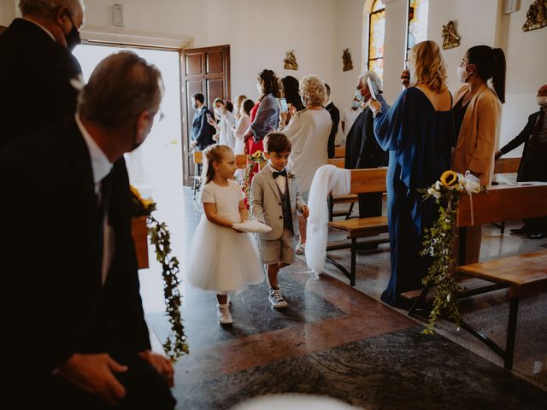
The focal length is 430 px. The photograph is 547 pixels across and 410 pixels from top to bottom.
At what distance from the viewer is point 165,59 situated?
1438 cm

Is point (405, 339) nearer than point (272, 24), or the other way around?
point (405, 339)

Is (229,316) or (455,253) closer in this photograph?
(229,316)

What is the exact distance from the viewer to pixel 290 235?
135 inches

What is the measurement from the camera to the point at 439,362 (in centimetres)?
260

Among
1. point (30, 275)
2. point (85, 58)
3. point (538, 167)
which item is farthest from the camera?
point (85, 58)

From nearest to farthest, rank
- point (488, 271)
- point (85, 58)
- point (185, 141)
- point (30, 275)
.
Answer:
point (30, 275), point (488, 271), point (185, 141), point (85, 58)

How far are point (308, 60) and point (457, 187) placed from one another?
9.77m

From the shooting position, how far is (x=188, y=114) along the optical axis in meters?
10.2

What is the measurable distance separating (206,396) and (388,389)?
0.97 m

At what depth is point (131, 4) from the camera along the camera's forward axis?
937cm

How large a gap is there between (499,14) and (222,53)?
5413mm

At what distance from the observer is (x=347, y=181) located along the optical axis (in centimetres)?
435

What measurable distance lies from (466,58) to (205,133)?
637cm

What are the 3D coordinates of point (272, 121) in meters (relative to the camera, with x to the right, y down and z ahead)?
(-0.02, -1.04, 5.41)

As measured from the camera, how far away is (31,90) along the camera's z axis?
1544 mm

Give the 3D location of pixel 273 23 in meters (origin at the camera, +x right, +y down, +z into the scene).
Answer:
(0.01, -4.70, 11.15)

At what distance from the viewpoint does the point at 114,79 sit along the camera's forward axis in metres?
1.07

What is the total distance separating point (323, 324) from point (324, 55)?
1018 cm

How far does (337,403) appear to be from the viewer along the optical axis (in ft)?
7.10

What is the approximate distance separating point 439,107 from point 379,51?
8.38 meters

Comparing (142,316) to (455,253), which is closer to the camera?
(142,316)

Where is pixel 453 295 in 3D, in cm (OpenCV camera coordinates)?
(119, 60, 286)
